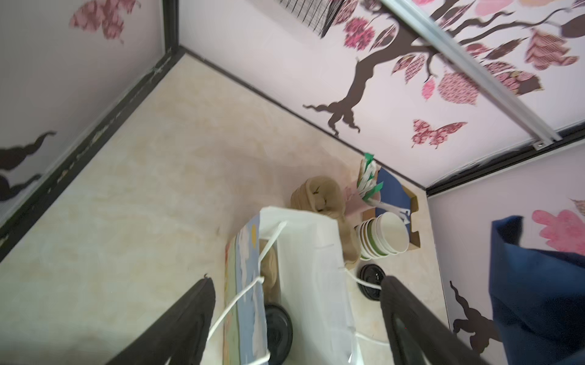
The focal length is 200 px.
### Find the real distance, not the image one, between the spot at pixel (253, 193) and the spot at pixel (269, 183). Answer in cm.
5.8 cm.

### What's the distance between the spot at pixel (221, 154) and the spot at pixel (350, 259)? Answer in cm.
41.7 cm.

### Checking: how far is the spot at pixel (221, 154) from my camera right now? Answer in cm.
56.1 cm.

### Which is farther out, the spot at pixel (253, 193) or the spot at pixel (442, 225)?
The spot at pixel (442, 225).

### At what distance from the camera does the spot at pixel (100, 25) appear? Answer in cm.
40.3 cm.

